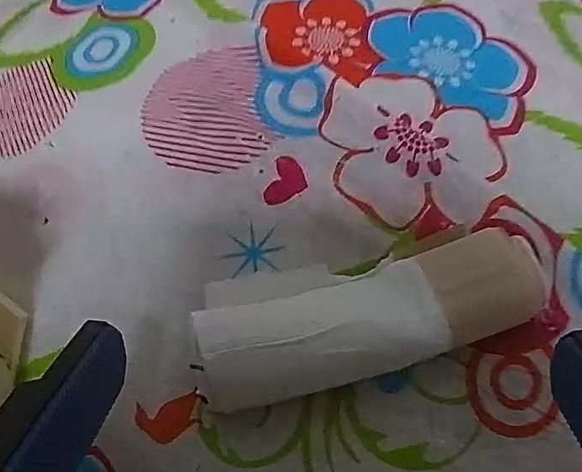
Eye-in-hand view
Q1. How far into the scene is the spot at 63,28, counting from the camera?
A) 22 centimeters
B) 41 centimeters
A1. A)

Q2. Estimate depth: the spot at 495,150.
A) 17 centimeters
B) 8 centimeters
C) 4 centimeters
D) 35 centimeters
A2. A)

Q3. What distance separates the spot at 495,150 from the spot at 377,156?
A) 8 centimeters
B) 4 centimeters
A3. B)

Q4. Now find how far the spot at 63,28 is from the spot at 294,463.
A) 61 centimeters
B) 36 centimeters
C) 104 centimeters
D) 21 centimeters
A4. D)

Q5. I'm trying to figure out how much farther back the spot at 377,156 is than the spot at 270,417. Any idea?
A) 3 centimeters
B) 4 centimeters
A5. B)

Q6. Please identify which of the spot at 379,251 and the spot at 294,463 is nearest the camera.
A) the spot at 379,251
B) the spot at 294,463
A6. B)

